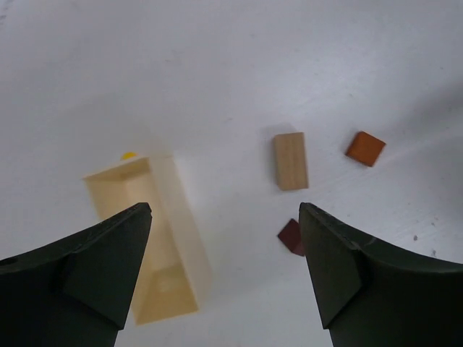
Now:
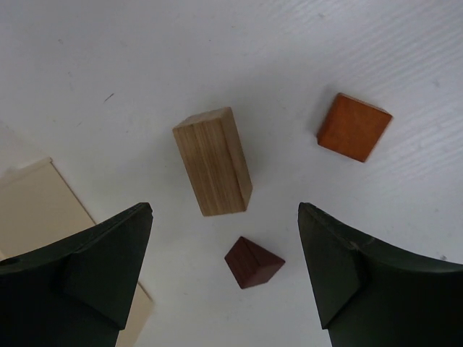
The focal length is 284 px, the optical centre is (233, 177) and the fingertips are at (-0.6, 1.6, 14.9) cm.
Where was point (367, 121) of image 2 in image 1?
[373, 145]
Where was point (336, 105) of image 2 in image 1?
[358, 135]
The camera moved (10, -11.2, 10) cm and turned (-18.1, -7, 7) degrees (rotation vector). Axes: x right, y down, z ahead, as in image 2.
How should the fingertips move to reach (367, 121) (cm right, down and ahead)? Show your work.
In image 1: (373, 145)
Lens distortion: small
Without the rotation = (373, 145) rotated by (18.1, 7, -7) degrees = (426, 17)
Disparity in y = 17 - 121 = -104 px
Pixels from centre = 17 - 177 = -160 px
Depth = (focal length * move down - pixels from centre * move ahead) / disparity = (284 * (-11.2) - (-160) * 10) / (-104) = (-3180.8 - (-1600)) / (-104) = -1580.8 / (-104) = 15.2 cm
Right of the camera = (x - centre x) * depth / focal length = (367 - 233) * 15.2 / 284 = 7.2 cm
Down from the camera = (y - centre y) * depth / focal length = (121 - 177) * 15.2 / 284 = -3.0 cm
Offset = (right, down, depth) - fingertips = (7.2, -3.0, 15.2) - (-0.6, 1.6, 14.9) = (7.8, -4.6, 0.3) cm
Between the fingers? no
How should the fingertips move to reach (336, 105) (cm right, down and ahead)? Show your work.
In image 1: (358, 135)
Lens distortion: small
Without the rotation = (358, 135) rotated by (18.1, 7, -7) degrees = (407, 7)
Disparity in y = 7 - 105 = -98 px
Pixels from centre = 7 - 177 = -170 px
Depth = (focal length * move down - pixels from centre * move ahead) / disparity = (284 * (-11.2) - (-170) * 10) / (-98) = (-3180.8 - (-1700)) / (-98) = -1480.8 / (-98) = 15.1 cm
Right of the camera = (x - centre x) * depth / focal length = (336 - 233) * 15.1 / 284 = 5.5 cm
Down from the camera = (y - centre y) * depth / focal length = (105 - 177) * 15.1 / 284 = -3.8 cm
Offset = (right, down, depth) - fingertips = (5.5, -3.8, 15.1) - (-0.6, 1.6, 14.9) = (6.1, -5.4, 0.2) cm
Between the fingers? no
